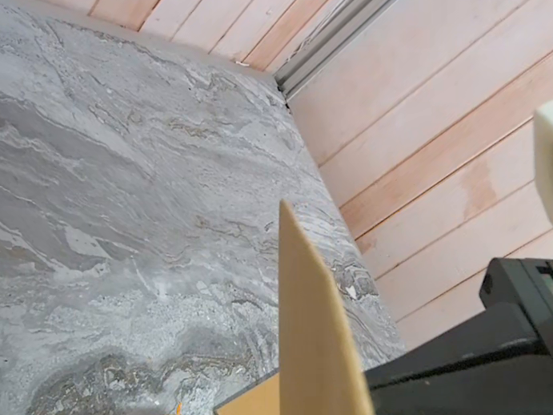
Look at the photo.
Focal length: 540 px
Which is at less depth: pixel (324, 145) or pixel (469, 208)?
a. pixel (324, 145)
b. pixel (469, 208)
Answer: b.
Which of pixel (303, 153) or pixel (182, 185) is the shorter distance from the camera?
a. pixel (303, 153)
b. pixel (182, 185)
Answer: b.
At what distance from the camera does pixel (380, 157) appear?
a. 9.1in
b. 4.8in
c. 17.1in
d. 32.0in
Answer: d.
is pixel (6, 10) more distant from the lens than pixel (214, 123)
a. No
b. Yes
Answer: a.
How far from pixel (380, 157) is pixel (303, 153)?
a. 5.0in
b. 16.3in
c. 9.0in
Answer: a.
